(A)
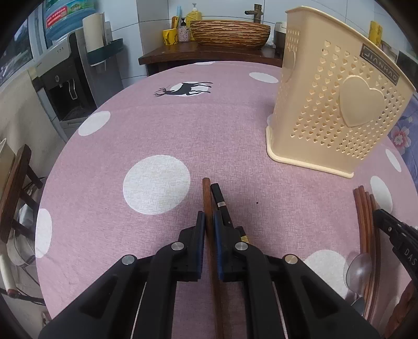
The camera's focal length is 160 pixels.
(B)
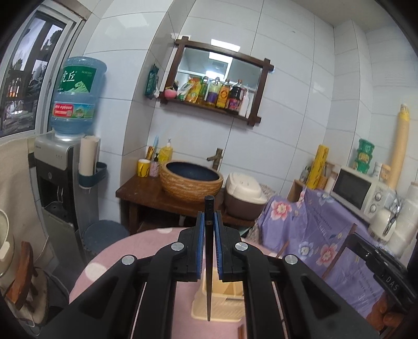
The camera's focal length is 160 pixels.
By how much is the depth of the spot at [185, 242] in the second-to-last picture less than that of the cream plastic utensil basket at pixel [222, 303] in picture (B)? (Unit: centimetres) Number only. 16.0
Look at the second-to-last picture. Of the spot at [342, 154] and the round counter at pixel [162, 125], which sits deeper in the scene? round counter at pixel [162, 125]
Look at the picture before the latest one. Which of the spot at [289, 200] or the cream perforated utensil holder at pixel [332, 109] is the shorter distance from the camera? cream perforated utensil holder at pixel [332, 109]
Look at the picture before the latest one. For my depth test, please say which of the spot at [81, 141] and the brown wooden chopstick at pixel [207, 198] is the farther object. spot at [81, 141]
